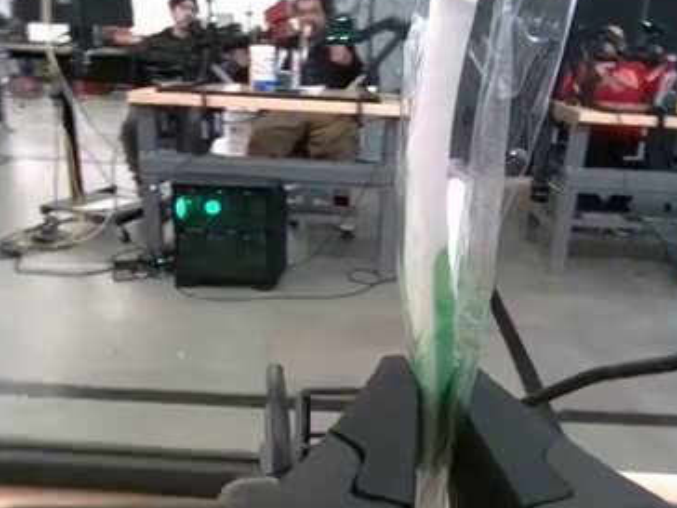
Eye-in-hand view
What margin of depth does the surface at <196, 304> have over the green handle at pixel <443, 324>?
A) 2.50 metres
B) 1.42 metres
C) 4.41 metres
A)
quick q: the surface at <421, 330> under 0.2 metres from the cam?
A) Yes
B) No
A)
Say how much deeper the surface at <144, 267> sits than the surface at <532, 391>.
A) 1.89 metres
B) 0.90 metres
B)
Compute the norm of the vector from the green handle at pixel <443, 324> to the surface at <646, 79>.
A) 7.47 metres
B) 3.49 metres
B)
